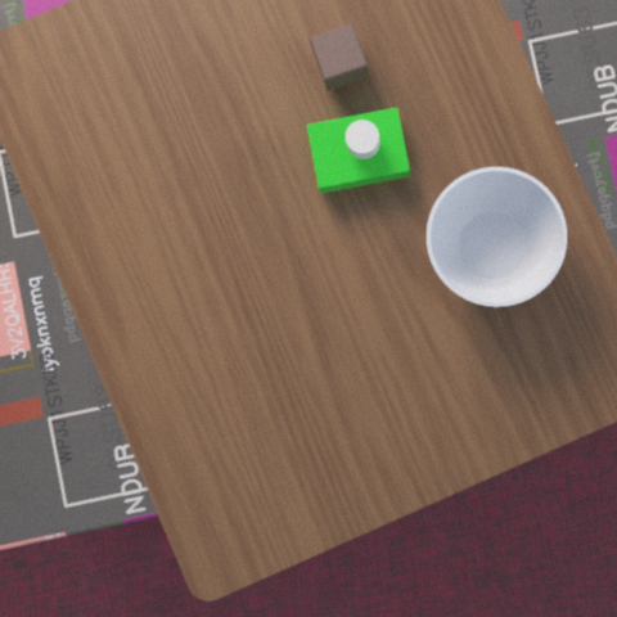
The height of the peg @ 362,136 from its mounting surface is 2.3 cm.
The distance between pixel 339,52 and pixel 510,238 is 20.0 cm.
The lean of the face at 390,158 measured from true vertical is 90 deg.
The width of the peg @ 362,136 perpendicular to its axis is 2.6 cm.
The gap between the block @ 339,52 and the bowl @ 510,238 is 12.0 cm.
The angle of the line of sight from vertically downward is 7 deg.
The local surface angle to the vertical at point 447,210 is 22 deg.
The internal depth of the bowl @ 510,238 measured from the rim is 5.3 cm.
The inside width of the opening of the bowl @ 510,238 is 10.1 cm.
